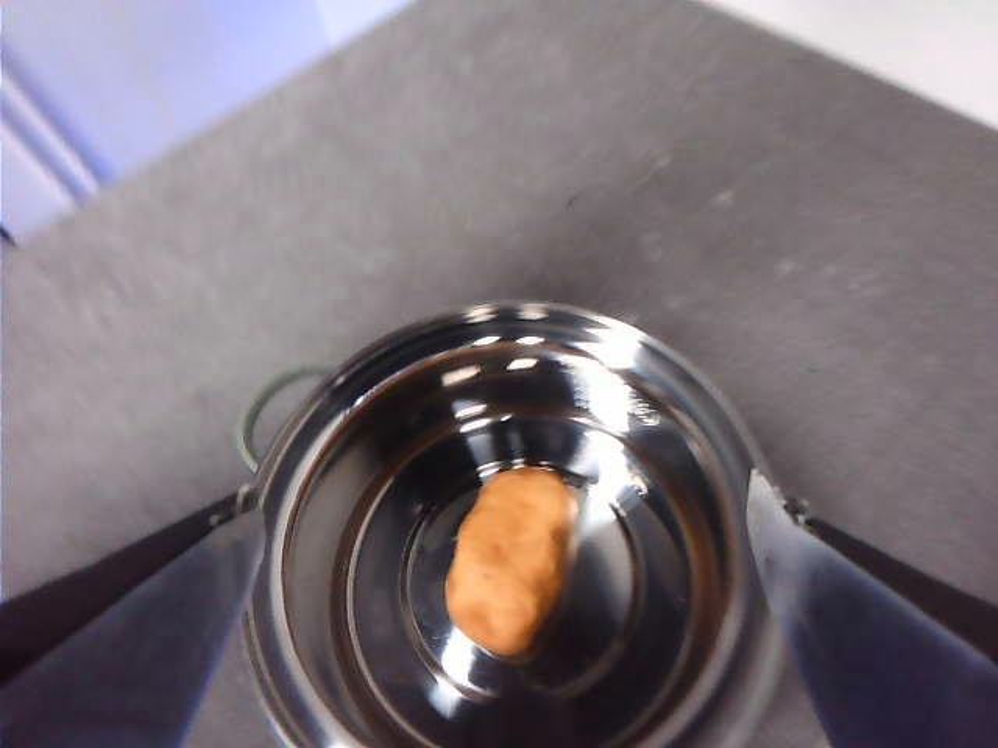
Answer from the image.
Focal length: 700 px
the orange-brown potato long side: 93 millimeters.
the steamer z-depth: 355 millimeters.
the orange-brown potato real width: 56 millimeters.
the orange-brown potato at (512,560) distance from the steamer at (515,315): 120 millimeters.
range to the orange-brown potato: 333 millimeters.
